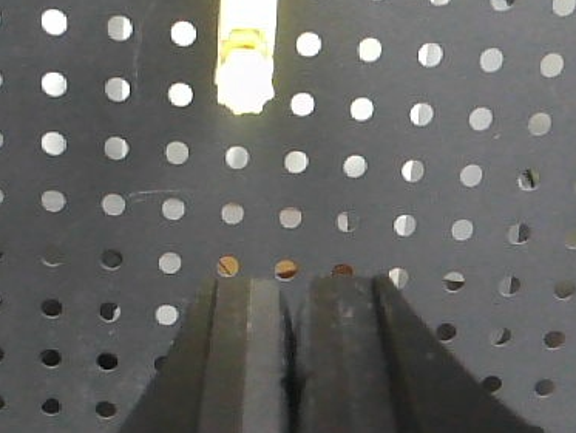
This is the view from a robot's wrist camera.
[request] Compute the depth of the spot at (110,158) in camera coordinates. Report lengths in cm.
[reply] 20.4 centimeters.
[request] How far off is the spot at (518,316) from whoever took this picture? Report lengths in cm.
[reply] 22.5 centimeters.
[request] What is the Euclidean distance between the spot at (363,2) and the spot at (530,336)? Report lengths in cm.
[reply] 10.9 centimeters.
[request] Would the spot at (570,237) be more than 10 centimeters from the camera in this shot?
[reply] Yes.
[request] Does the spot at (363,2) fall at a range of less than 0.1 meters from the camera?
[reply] No.
